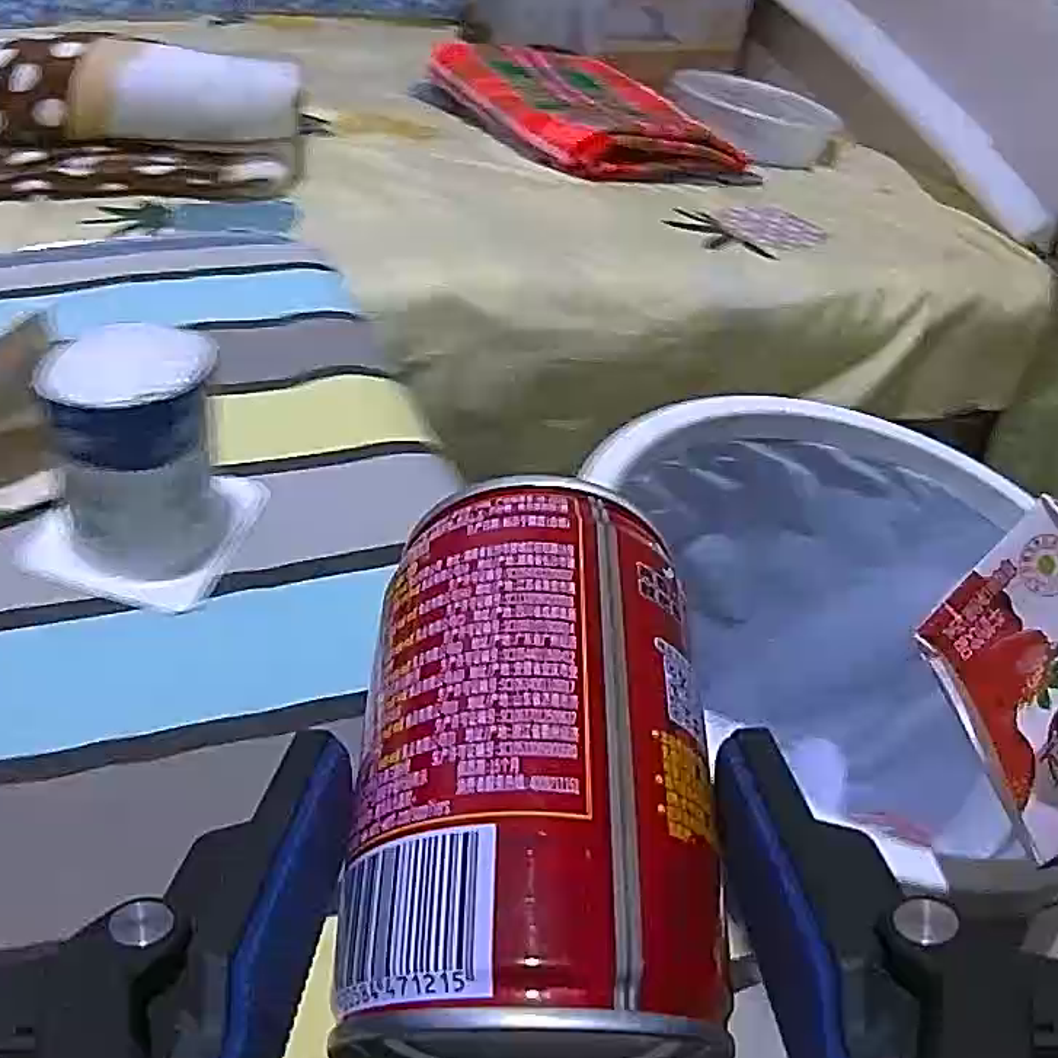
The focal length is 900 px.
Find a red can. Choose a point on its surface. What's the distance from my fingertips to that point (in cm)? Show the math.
Where the fingertips would meet: pixel (538, 750), depth ≈ 13.1 cm
Red can: pixel (527, 898), depth ≈ 8.9 cm
Forward = object depth − fingertip depth = 8.9 − 13.1 = -4.2 cm
Right of the fingertips ≈ -0.1 cm
Down from the fingertips ≈ 0.5 cm
Total distance = √(forward² + right² + down²) = √((-4.2)² + (-0.1)² + 0.5²) = 4.2 cm
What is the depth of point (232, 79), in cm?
62.7
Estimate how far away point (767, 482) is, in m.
0.391
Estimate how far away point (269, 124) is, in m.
0.652
